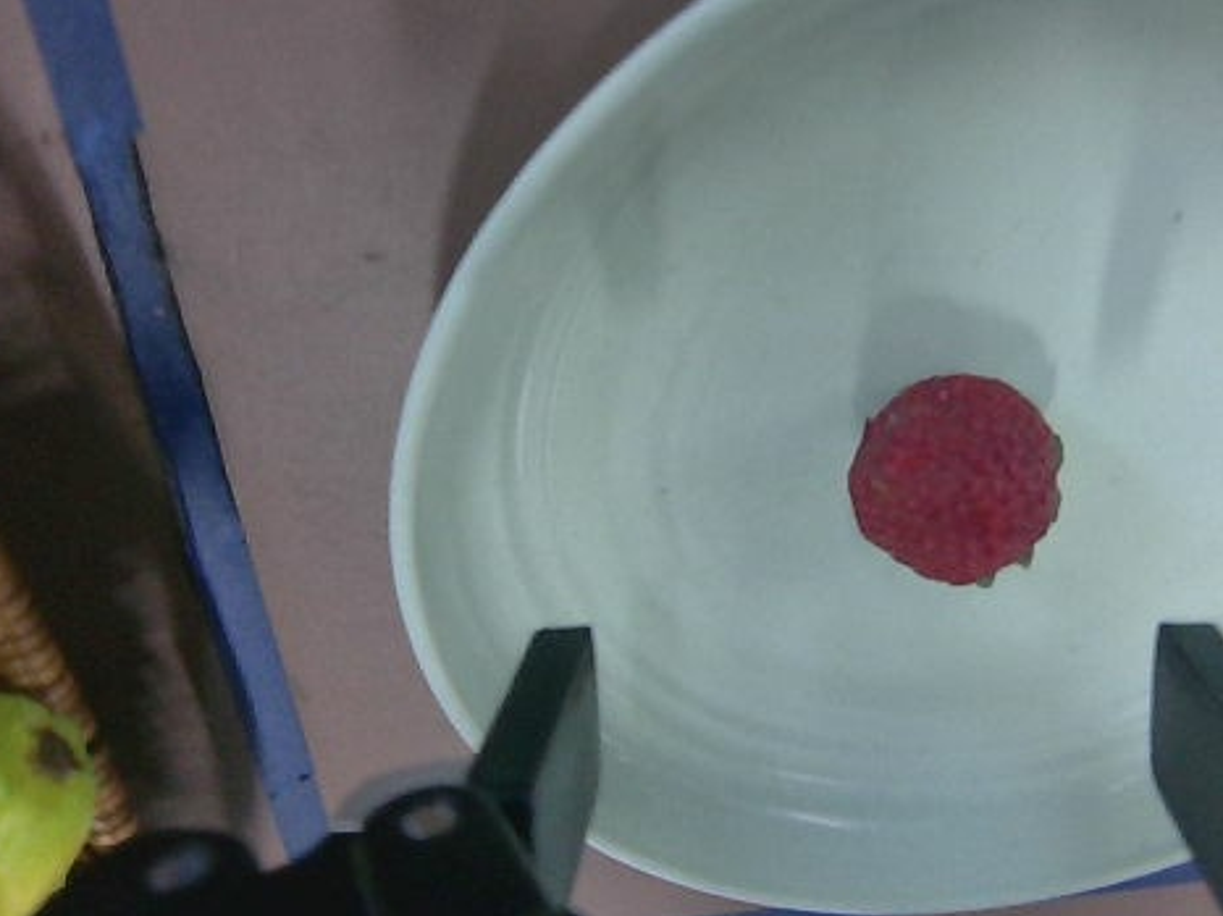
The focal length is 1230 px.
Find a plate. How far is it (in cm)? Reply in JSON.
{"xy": [1195, 132], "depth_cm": 17.1}
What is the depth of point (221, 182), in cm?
16.1
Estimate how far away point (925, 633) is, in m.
0.221
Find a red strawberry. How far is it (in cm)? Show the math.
Location: (956, 460)
Edge pixels: (869, 420), (1045, 530)
Size in the image = sqrt((1045 - 869)**2 + (530 - 420)**2) = 208 px
Actual size ~ 3.4 cm
Distance from the camera = focal length * actual size / size in the image = 1230 * 3.4 / 208 = 20.1 cm
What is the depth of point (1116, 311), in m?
0.188
